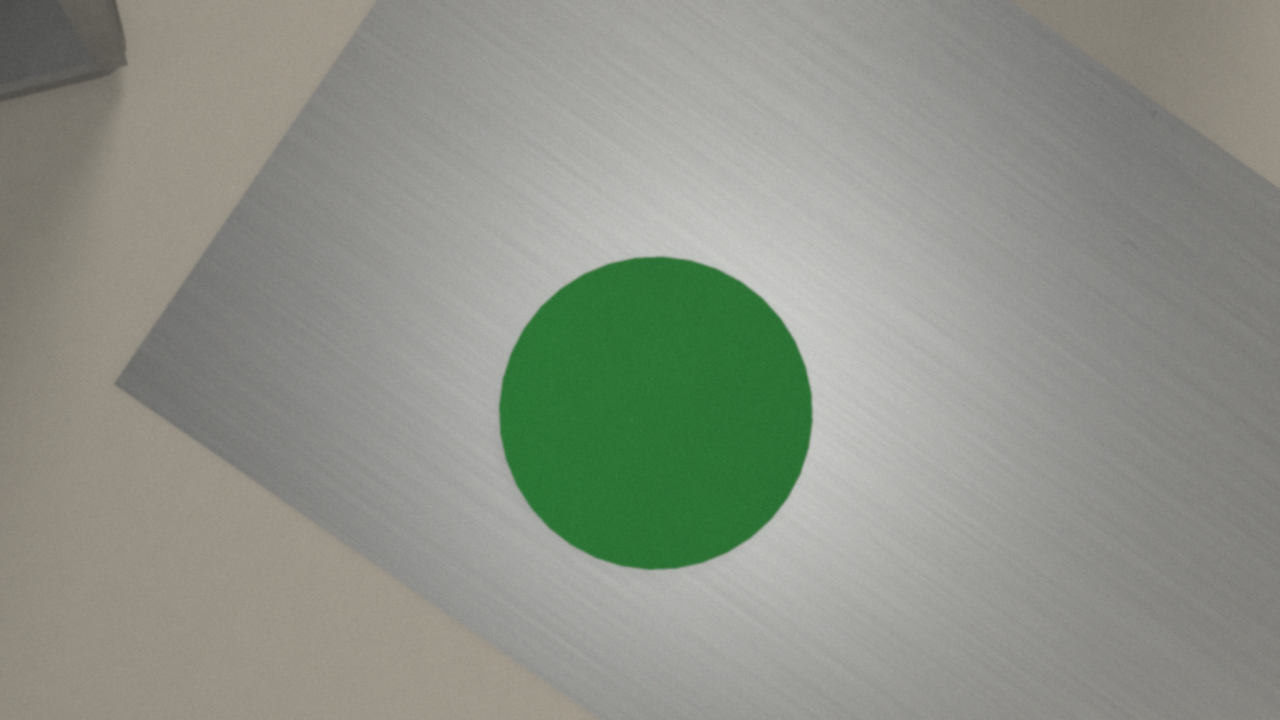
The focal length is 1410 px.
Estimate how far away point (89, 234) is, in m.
0.41
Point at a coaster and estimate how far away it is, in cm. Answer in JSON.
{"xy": [655, 413], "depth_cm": 40.5}
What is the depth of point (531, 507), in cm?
40.5
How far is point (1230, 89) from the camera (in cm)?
40.7
